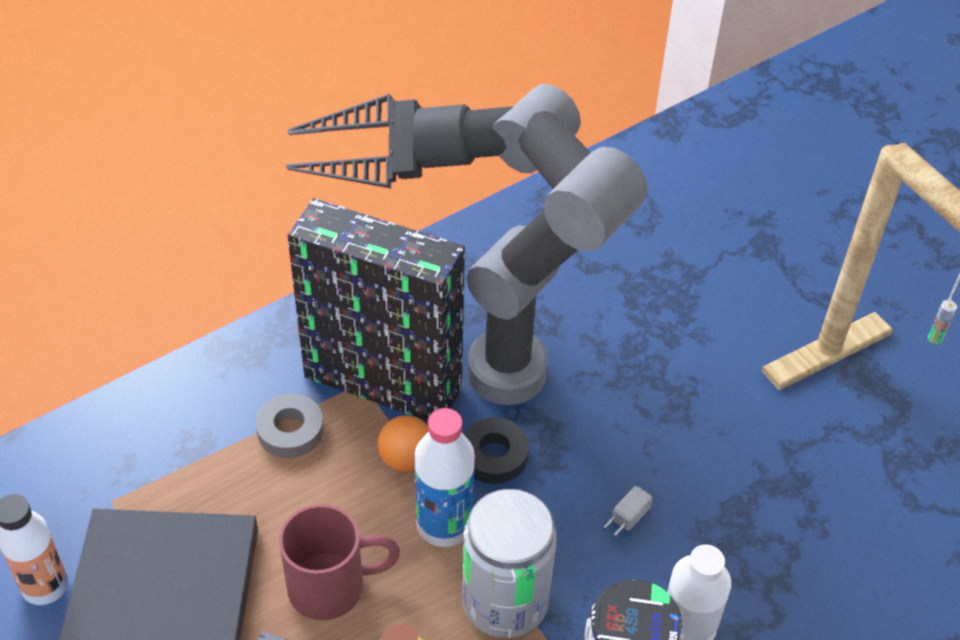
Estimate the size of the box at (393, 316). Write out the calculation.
Real size ~ 17.7 cm
Edge pixels: (293, 284), (462, 338)
Apparent size = sqrt((462 - 293)**2 + (338 - 284)**2) = 177 px
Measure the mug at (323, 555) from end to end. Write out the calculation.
Real size ~ 9.9 cm
Edge pixels: (286, 520), (361, 591)
Apparent size = sqrt((361 - 286)**2 + (591 - 520)**2) = 103 px
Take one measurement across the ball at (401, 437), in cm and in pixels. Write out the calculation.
Real size ~ 5.4 cm
Edge pixels: (391, 467), (410, 416)
Apparent size = sqrt((410 - 391)**2 + (467 - 416)**2) = 54 px
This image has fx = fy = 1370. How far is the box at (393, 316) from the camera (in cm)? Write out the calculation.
Depth = focal length * real size / apparent size = 1370 * 17.7 / 177 = 137.0 cm
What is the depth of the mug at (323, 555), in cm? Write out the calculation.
Depth = focal length * real size / apparent size = 1370 * 9.9 / 103 = 131.7 cm
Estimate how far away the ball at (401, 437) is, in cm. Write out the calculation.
Depth = focal length * real size / apparent size = 1370 * 5.4 / 54 = 137.0 cm
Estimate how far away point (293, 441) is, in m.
1.40
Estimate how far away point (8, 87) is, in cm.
294.4
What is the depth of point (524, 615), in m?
1.25
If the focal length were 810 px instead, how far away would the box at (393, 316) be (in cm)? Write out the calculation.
Depth = focal length * real size / apparent size = 810 * 17.7 / 177 = 81.0 cm
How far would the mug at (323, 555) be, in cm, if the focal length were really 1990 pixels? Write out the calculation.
Depth = focal length * real size / apparent size = 1990 * 9.9 / 103 = 191.3 cm
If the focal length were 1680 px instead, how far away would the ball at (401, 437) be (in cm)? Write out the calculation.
Depth = focal length * real size / apparent size = 1680 * 5.4 / 54 = 168.0 cm
